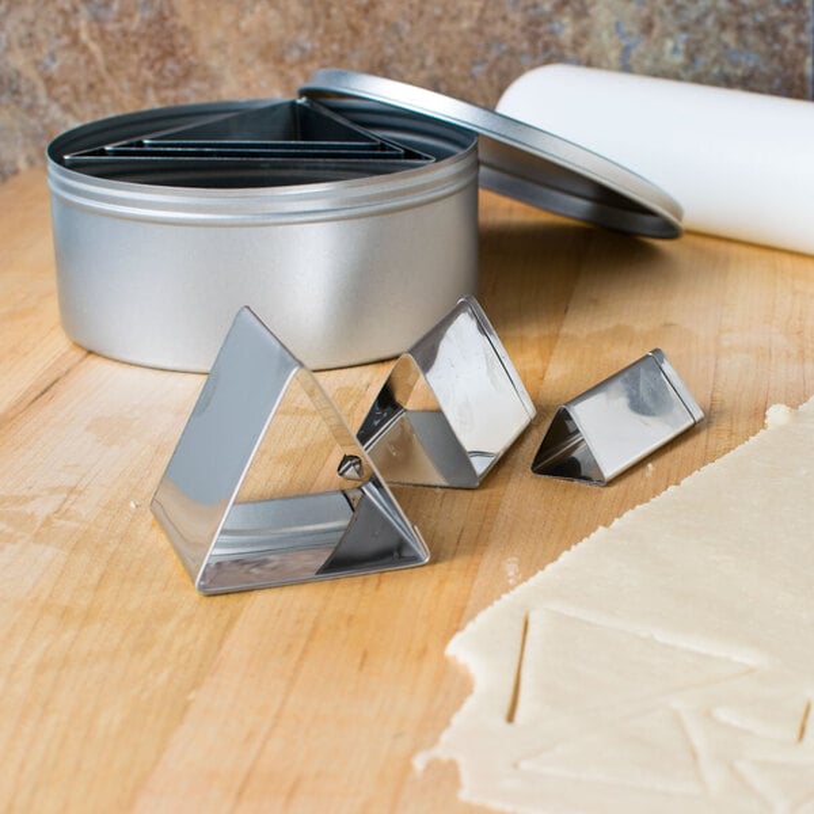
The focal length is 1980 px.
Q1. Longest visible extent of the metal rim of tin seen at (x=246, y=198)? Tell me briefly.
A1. 118 millimeters end to end.

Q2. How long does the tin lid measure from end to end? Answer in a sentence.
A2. It's about 124 millimeters long.

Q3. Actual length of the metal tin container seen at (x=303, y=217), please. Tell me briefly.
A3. Roughly 177 millimeters at its longest.

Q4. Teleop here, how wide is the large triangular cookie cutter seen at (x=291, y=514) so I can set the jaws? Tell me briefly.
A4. roughly 58 millimeters

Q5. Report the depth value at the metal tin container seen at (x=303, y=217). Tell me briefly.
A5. 551 millimeters from the camera.

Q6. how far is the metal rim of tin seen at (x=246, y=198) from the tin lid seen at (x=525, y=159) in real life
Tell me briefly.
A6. Straight line: 147 millimeters.

